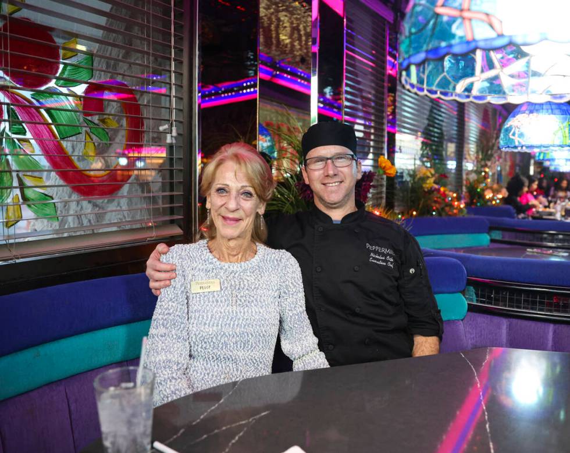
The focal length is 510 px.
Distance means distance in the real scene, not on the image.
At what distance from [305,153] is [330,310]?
73 cm

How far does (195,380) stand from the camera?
5.33 ft

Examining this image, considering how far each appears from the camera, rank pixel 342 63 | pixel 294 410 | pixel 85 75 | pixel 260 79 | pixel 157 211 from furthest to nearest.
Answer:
pixel 342 63 > pixel 260 79 > pixel 157 211 > pixel 85 75 > pixel 294 410

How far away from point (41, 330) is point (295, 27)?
3.15 metres

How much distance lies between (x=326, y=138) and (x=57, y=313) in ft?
4.23

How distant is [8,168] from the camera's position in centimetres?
196

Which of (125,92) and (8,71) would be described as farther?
(125,92)

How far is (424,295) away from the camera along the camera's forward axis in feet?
7.28

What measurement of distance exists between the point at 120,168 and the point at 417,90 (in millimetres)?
3553

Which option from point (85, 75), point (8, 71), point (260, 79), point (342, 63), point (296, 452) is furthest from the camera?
point (342, 63)

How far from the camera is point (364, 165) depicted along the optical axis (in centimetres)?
571

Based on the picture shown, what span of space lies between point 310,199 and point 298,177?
0.37m

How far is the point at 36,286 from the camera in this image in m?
2.01

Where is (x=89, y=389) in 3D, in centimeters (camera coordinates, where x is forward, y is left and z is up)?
(175, 67, -56)

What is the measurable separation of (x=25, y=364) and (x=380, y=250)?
4.55 feet

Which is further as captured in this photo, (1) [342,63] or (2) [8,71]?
(1) [342,63]

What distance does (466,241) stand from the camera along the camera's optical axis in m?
5.29

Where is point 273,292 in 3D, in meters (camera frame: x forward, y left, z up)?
(1.71, 0.04, -0.22)

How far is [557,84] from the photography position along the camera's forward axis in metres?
4.06

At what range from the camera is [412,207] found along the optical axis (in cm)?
607

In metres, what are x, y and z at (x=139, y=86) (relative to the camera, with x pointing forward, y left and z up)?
(2.53, 0.72, 0.69)

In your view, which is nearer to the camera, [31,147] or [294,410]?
[294,410]

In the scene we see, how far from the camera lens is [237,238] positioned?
5.96ft
